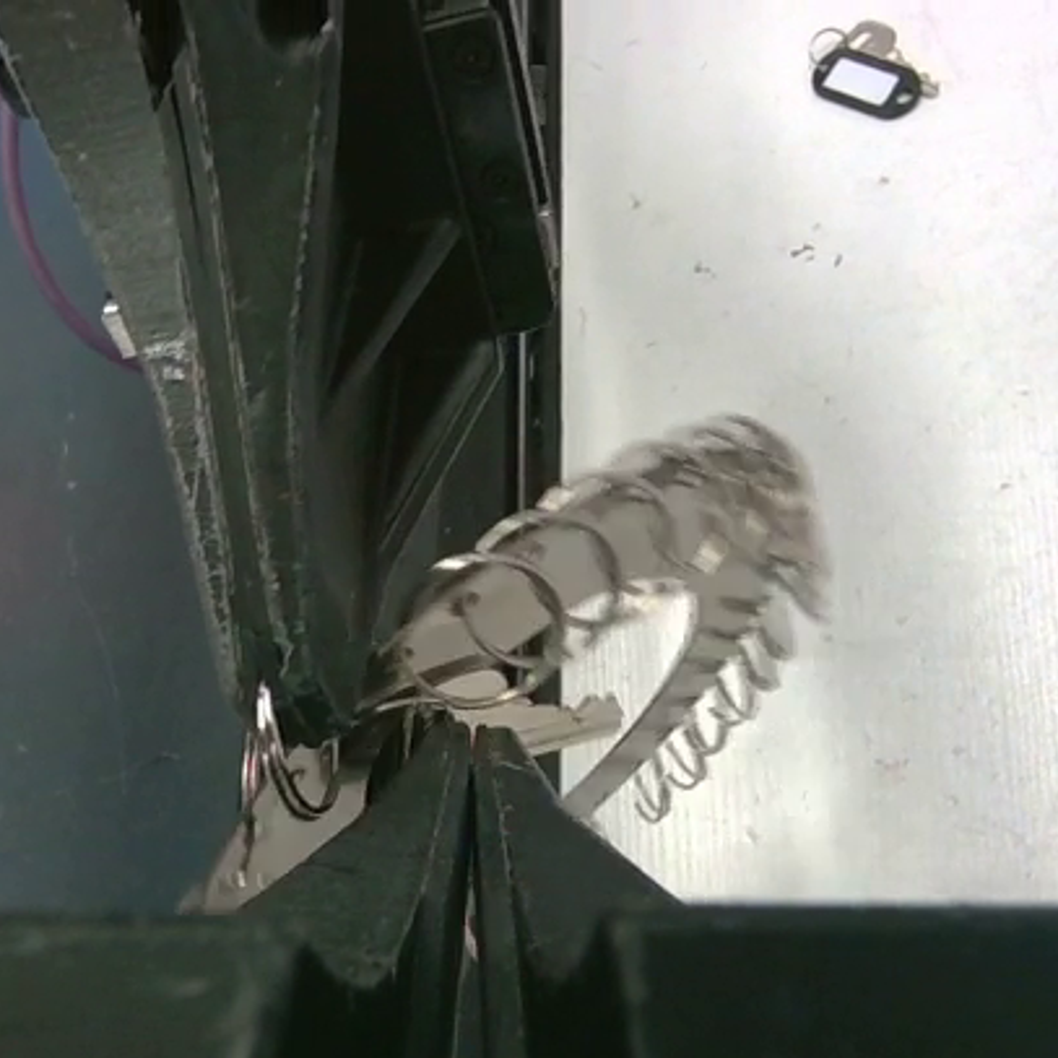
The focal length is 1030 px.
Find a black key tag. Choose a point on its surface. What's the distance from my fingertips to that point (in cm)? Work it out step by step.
Where the fingertips would meet: pixel (470, 749), depth: about 14.9 cm
Black key tag: pixel (856, 79), depth: about 43.5 cm
Forward = object depth - fingertip depth = 43.5 - 14.9 = 28.6 cm
Right of the fingertips: about 16.0 cm
Down from the fingertips: about -25.1 cm
Total distance = sqrt(forward^2 + right^2 + down^2) = sqrt(28.6^2 + 16.0^2 + (-25.1)^2) = 41.3 cm
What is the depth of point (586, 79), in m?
0.500
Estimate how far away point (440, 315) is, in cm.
16.3
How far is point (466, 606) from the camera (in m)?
0.142
